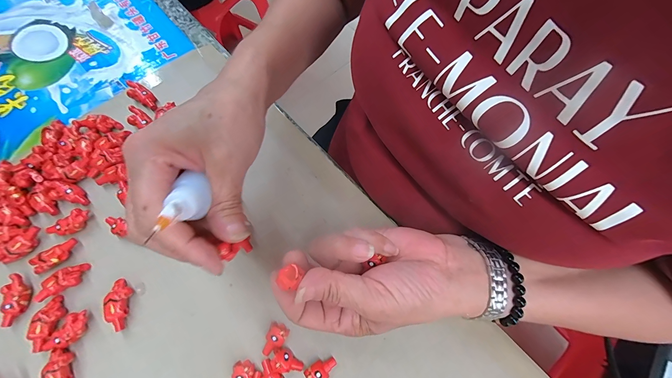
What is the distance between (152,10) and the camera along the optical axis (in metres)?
0.38

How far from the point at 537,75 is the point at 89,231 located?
0.38 m

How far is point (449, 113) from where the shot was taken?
0.19m

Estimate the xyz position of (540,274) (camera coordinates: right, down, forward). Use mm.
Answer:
(158, 66, 219)

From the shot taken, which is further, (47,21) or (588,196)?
(47,21)

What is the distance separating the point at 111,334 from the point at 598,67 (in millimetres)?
381

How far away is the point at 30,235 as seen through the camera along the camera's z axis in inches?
10.48

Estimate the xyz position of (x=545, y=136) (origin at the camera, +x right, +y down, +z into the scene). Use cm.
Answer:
(11.5, -2.9, 15.6)

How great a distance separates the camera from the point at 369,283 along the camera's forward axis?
186 mm

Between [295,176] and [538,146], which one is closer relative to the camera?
[538,146]

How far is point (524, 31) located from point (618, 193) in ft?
0.31

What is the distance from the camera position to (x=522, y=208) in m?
0.18

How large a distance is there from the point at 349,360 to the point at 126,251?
0.23 metres

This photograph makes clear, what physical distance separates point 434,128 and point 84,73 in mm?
406

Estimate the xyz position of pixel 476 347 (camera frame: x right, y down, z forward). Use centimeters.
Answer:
(12.0, 13.5, 24.4)

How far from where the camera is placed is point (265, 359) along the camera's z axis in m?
0.24

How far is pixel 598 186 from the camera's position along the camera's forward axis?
5.85 inches

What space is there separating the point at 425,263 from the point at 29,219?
368 mm

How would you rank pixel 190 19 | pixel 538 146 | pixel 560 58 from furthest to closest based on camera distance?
pixel 190 19, pixel 538 146, pixel 560 58

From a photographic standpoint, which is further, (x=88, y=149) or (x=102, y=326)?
(x=88, y=149)

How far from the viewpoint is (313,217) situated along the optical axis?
0.29m

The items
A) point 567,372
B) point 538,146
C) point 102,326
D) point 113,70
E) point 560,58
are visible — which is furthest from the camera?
point 567,372

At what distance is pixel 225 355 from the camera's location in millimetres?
238
